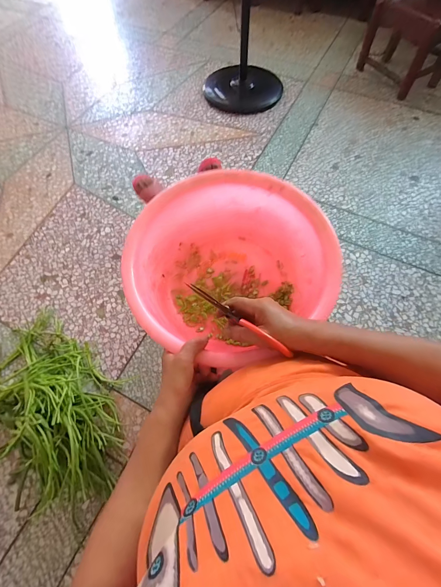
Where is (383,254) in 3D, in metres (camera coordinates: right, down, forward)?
(0.606, -0.144, 1.002)

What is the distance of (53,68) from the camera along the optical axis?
1.67m

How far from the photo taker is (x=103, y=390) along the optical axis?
2.662 ft

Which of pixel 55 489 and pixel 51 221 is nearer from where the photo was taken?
pixel 55 489

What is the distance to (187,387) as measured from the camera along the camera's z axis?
0.37 metres

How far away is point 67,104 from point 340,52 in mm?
1609

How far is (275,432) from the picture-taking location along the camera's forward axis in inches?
8.85

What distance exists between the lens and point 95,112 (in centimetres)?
145.3

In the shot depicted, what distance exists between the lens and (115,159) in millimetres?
1273

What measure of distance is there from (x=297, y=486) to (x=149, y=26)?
2.62m

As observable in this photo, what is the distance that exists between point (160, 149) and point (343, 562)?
1.47 meters

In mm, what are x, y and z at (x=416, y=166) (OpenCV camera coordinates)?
(861, -558, 1182)

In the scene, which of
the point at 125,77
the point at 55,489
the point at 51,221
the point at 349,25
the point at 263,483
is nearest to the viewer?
the point at 263,483

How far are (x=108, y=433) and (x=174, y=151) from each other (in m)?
1.20

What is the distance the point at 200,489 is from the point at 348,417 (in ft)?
0.42

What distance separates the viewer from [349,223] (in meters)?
1.07

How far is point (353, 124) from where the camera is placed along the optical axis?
1310 mm

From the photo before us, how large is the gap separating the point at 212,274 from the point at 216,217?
125 mm

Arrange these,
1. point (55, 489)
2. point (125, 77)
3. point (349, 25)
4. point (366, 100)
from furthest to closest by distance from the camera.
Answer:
1. point (349, 25)
2. point (125, 77)
3. point (366, 100)
4. point (55, 489)

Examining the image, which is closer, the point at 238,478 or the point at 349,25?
the point at 238,478

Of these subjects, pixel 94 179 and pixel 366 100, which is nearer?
pixel 94 179

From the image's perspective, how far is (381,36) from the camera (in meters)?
1.49

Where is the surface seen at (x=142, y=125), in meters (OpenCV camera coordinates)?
(-0.399, -0.866, 1.387)
